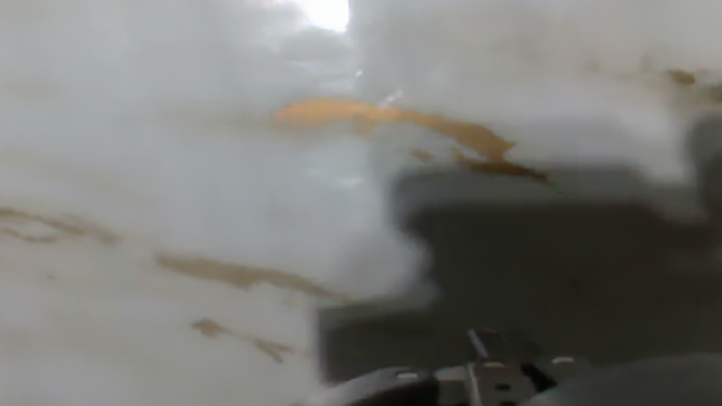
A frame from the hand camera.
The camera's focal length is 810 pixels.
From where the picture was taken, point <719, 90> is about 12.3 in away.
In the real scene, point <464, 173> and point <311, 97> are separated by 2.6 in, point to point.
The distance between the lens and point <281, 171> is 12.4 in.
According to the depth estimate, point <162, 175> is 12.4 in from the camera.
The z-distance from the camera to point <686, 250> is 12.7 in.
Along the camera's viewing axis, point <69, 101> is 12.2 in out.
